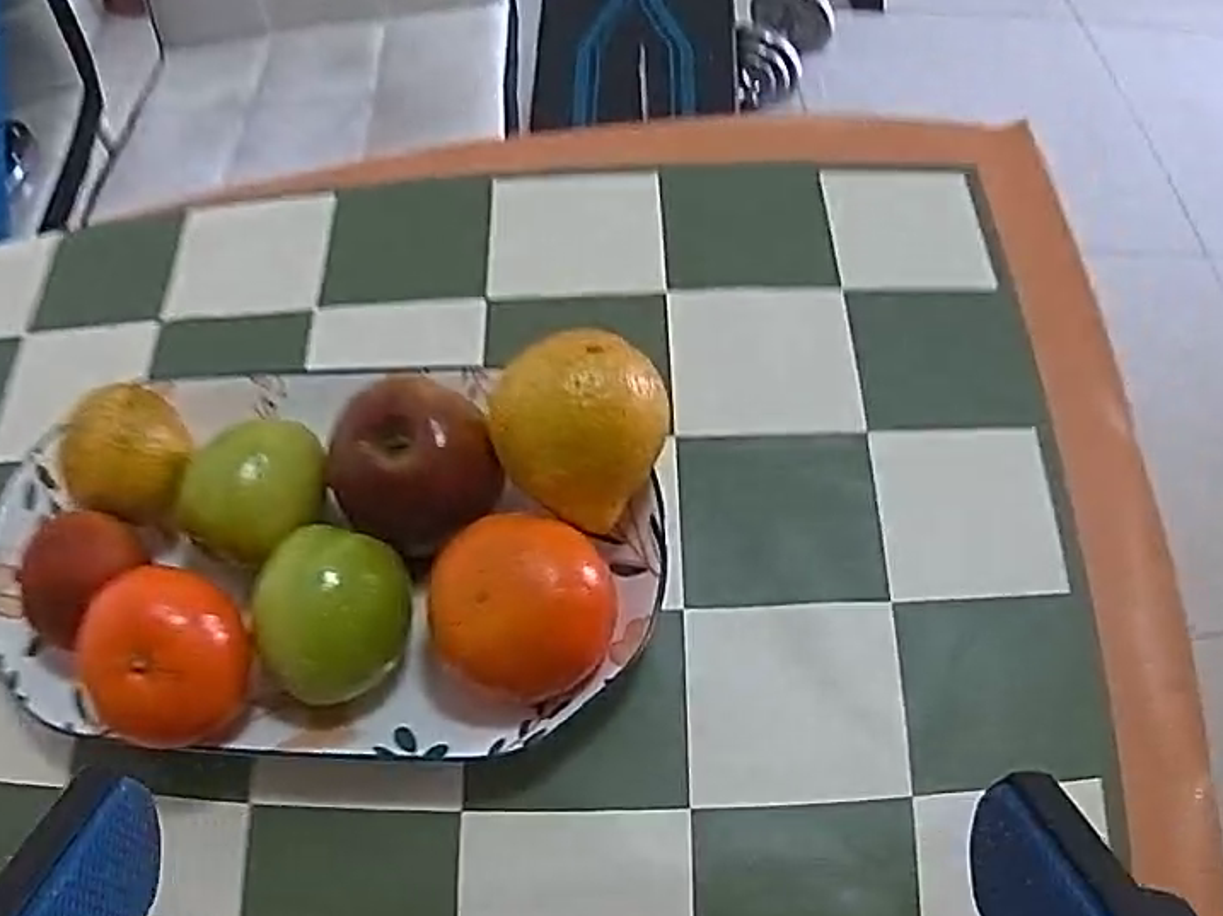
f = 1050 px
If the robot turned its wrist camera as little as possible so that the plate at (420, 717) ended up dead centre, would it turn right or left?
left
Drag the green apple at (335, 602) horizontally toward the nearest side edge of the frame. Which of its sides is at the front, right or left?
left
